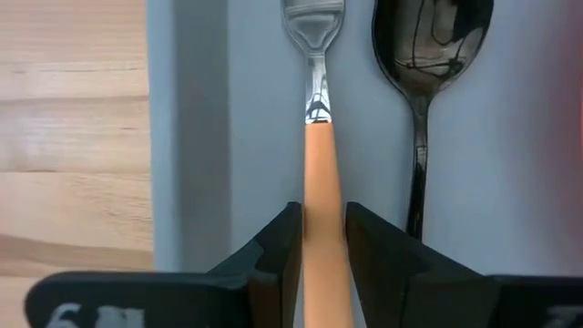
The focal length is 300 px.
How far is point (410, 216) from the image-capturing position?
0.115 metres

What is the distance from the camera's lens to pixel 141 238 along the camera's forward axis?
0.127 meters

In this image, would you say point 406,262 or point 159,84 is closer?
point 406,262

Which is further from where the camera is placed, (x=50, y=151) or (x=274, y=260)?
(x=50, y=151)

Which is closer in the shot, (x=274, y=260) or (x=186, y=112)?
(x=274, y=260)

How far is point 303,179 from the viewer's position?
0.390ft

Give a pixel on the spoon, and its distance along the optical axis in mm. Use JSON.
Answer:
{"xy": [424, 100], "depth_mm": 110}

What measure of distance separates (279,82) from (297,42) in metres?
0.016

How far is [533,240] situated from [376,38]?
0.103 m

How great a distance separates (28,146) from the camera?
12.7 centimetres

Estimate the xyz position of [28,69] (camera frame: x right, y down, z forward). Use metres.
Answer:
(-0.113, -0.042, 0.124)

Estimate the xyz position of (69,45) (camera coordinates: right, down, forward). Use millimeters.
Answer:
(-95, -52, 123)

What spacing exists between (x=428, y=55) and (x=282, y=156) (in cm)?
6.5

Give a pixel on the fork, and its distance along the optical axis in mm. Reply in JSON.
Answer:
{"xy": [318, 164], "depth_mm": 109}

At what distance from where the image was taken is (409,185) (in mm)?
118

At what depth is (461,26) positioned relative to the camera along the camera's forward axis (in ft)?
0.334

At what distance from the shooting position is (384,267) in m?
0.068

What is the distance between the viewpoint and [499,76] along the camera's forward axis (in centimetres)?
11.6

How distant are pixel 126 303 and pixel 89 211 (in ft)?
0.378
